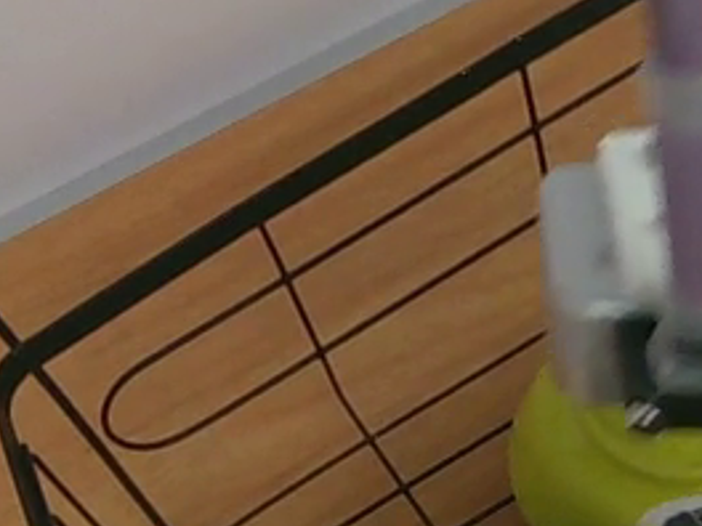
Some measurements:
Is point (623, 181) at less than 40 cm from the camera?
yes
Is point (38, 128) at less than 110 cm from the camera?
yes
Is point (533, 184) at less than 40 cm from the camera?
no
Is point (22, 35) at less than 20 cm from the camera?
no
